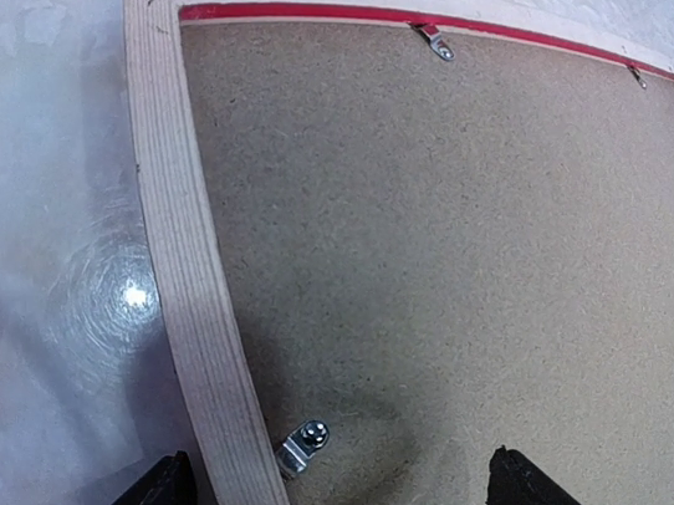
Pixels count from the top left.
From the viewpoint of this photo, the point at 218,331 is 0.087 metres away.
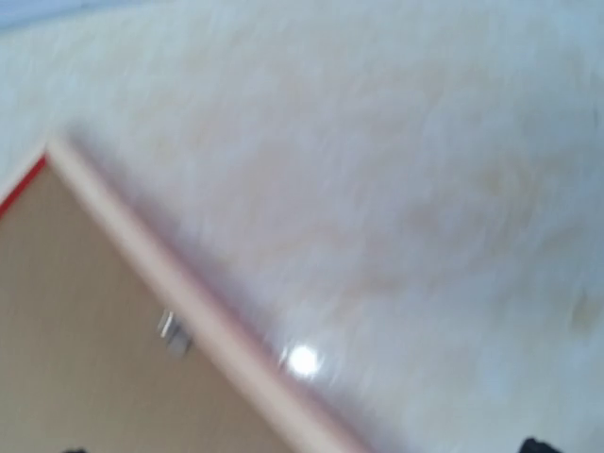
From the viewpoint of this photo, the point at 337,327 is 0.234 metres away.
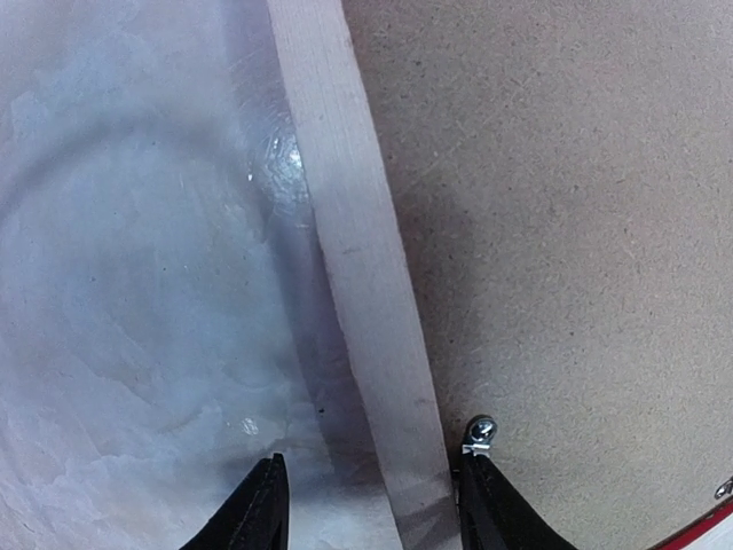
From the viewpoint of this photo, the point at 178,152 is 0.092 metres away.
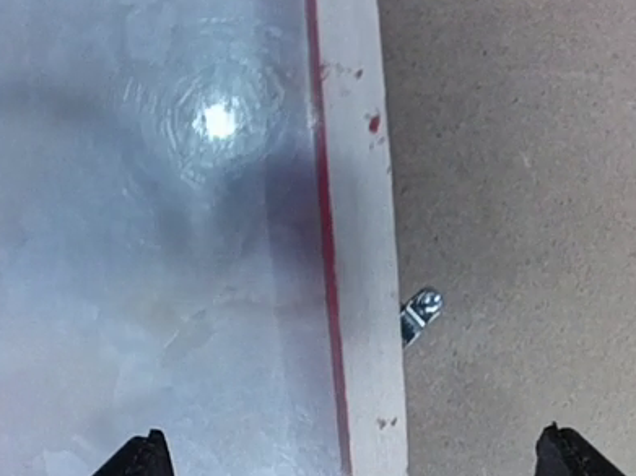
From the viewpoint of this photo, the point at 238,462 is 0.160 metres away.
